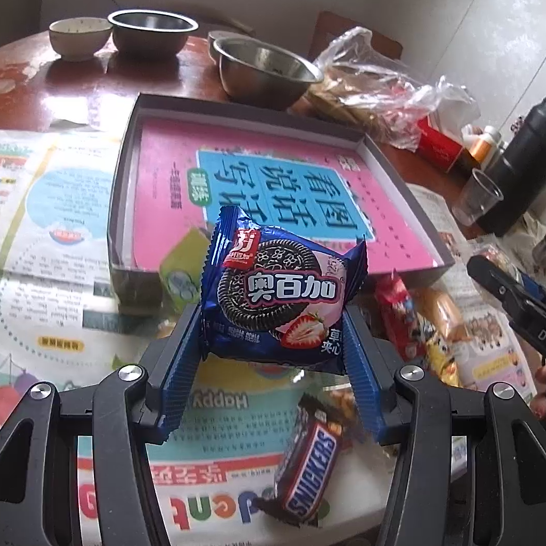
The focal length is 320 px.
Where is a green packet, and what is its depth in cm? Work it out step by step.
Position in the image: (180, 268)
Edges: (173, 309), (189, 231)
Apparent size = √((189 − 173)² + (309 − 231)²) = 80 px
Actual size ≈ 4.4 cm
Depth = focal length × actual size ÷ apparent size = 320 × 4.4 ÷ 80 = 17.6 cm
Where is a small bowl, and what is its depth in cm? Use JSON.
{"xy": [80, 35], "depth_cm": 34.3}
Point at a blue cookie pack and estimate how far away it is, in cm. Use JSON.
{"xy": [279, 293], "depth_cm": 10.7}
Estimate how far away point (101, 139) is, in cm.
28.3
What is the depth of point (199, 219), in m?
0.246
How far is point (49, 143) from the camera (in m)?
0.250
